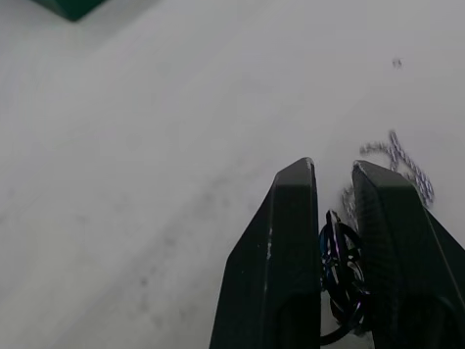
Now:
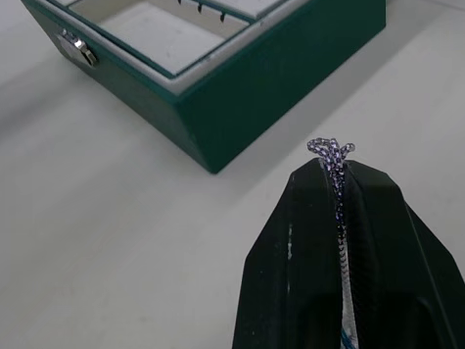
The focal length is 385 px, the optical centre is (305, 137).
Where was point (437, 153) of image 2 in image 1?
[328, 1]
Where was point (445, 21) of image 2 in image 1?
out of view
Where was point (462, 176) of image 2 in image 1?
[354, 20]
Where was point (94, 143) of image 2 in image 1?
out of view
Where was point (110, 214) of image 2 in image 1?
out of view
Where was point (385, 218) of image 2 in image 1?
on the gripper
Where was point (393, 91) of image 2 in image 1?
out of view
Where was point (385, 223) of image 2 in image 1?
on the gripper
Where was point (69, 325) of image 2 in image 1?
out of view
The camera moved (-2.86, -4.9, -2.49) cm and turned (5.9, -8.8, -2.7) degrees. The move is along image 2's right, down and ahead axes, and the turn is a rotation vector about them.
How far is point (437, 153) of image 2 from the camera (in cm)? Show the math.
In image 1: (328, 1)
Lens distortion: small
With the camera's turn undone = (328, 1) rotated by (-5.9, 8.8, 2.7) degrees = (392, 44)
Shift in y = 44 - 153 = -109 px
Pixels from centre = 44 - 137 = -93 px
Depth = (focal length * move down - pixels from centre * move ahead) / shift = (385 * (-4.9) - (-93) * (-2.49)) / (-109) = (-1886.5 - 231.57) / (-109) = -2118.07 / (-109) = 19.4 cm
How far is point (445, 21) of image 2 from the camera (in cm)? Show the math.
In image 1: out of view, so can't triangulate
Depth ~ 26.1 cm
